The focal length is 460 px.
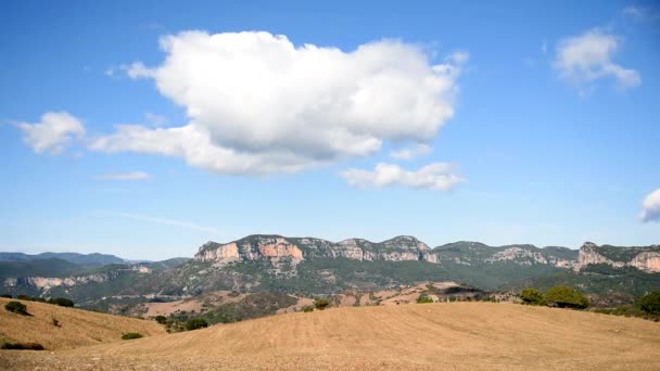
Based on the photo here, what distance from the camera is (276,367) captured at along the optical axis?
39062mm

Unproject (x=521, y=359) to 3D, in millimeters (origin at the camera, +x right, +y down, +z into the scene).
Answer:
(19833, 18035, 47375)

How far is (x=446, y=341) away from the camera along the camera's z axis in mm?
64188

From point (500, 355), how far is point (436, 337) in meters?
17.5

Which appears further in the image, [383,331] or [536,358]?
[383,331]

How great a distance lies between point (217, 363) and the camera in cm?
4084

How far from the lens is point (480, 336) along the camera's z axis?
68.8m

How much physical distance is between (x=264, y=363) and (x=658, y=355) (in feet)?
141

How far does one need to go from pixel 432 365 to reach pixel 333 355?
10891 mm

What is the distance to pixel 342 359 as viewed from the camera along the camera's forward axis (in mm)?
44500

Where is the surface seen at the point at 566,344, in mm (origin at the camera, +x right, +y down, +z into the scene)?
(30953, 20849, 60000)

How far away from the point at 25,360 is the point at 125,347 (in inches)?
1122

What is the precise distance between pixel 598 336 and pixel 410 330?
28.1 meters

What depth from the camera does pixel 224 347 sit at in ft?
198

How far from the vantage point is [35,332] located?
79250 mm

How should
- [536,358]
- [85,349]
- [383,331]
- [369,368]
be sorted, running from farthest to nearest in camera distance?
1. [383,331]
2. [85,349]
3. [536,358]
4. [369,368]

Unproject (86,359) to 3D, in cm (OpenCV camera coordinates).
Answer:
(-2188, 1564, 4109)

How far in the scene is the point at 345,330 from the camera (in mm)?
74562

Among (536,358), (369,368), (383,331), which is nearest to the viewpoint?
(369,368)

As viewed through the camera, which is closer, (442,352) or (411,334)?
(442,352)

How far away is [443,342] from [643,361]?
23.8m

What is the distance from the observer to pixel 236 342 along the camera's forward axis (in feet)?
217

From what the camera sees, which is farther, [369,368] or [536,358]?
[536,358]
